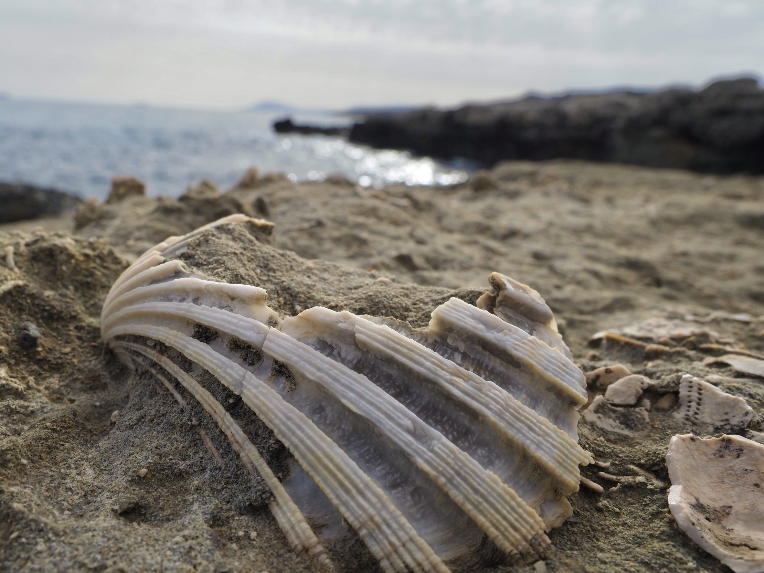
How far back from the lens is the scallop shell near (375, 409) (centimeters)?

It's about 11.5cm away.

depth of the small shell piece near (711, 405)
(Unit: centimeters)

Roughly 14.5cm.

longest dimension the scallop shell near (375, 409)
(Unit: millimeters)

I make the scallop shell near (375, 409) about 98mm.

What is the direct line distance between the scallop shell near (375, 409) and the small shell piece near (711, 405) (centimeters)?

My estimate is 8.8cm.

